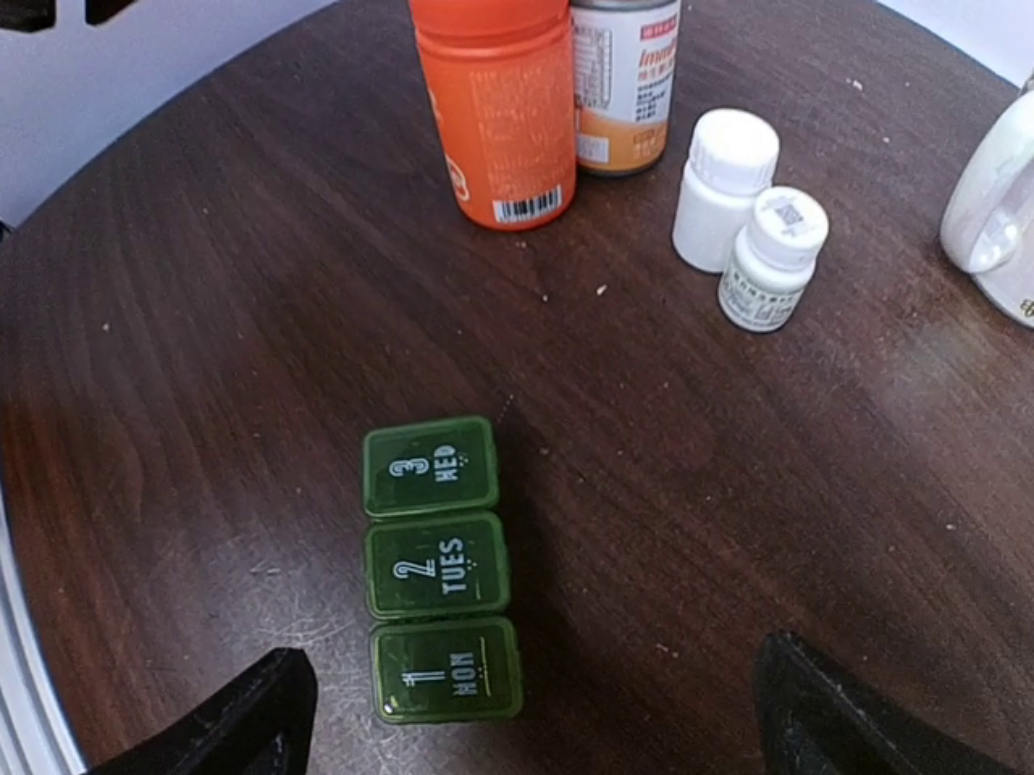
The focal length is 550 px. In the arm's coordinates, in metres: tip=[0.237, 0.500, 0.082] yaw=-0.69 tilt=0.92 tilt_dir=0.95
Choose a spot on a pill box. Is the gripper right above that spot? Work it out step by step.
Pill box: pixel (440, 670)
Going straight down, the gripper lands at: (554, 670)
Error right in the image ≈ -0.028 m
Error up in the image ≈ 0.000 m
Image right, in the arm's axes = (cos(yaw), sin(yaw)) = (cos(-0.69), sin(-0.69)) = (0.771, -0.637)
Image up, in the arm's axes = (-sin(yaw), cos(yaw)) = (0.637, 0.771)
Move = error right × image right + error up × image up = -0.028 × (0.771, -0.637) + 0.000 × (0.637, 0.771) = (-0.022, 0.018) m
New position = tip + move = (0.237, 0.500) + (-0.022, 0.018) = (0.215, 0.518) m
Distance to move = √((-0.022)² + 0.018²) = 0.028 m
Lined up (within 0.02 m)? 0.028 ≥ 0.02, so no
